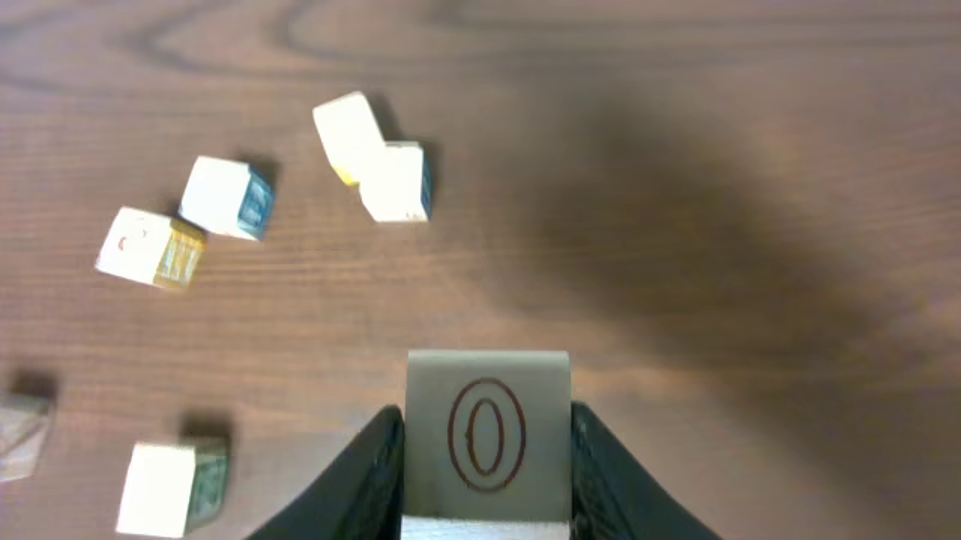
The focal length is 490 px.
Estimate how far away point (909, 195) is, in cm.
26.2
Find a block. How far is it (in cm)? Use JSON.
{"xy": [228, 195], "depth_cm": 25.1}
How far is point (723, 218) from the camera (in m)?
0.26
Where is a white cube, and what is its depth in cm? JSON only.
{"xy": [395, 185], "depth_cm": 24.7}
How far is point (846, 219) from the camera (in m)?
0.26
